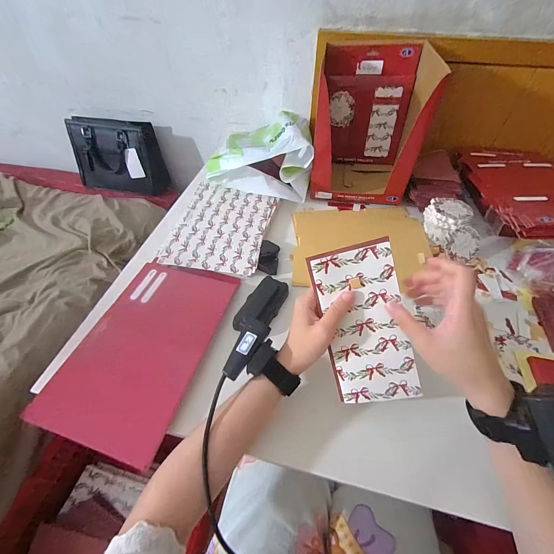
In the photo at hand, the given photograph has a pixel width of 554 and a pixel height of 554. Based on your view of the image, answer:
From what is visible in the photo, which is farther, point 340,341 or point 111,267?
point 111,267

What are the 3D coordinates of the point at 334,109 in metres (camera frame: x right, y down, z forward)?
(0.137, -0.400, 0.641)

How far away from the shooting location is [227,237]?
1.708ft

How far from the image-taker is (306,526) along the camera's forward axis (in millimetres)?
363

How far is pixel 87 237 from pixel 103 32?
0.540 meters

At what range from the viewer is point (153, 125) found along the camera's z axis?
82.9cm

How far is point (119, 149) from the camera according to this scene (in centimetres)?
80.0

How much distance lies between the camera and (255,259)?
483mm

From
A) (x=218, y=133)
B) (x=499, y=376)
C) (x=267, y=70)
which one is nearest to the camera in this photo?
(x=499, y=376)

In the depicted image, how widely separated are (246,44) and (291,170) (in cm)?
36.5

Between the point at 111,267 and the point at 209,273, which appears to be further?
the point at 111,267

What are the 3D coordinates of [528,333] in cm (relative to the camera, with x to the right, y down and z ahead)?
(38.6, 8.7, 41.1)

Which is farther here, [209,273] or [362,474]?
[209,273]

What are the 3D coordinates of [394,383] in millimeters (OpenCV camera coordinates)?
(131, 120, 301)

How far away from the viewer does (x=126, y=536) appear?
0.238 meters

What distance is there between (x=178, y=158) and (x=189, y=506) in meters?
0.907

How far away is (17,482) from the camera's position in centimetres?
49.5

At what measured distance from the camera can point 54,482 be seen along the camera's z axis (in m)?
0.579

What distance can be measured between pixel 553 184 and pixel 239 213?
2.101 ft

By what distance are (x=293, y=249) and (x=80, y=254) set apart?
20.65 inches

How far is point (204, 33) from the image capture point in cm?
66.7

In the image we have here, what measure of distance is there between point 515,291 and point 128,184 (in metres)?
1.024

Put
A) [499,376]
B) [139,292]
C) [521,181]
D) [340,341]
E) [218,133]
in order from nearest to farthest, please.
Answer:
[499,376]
[340,341]
[139,292]
[521,181]
[218,133]
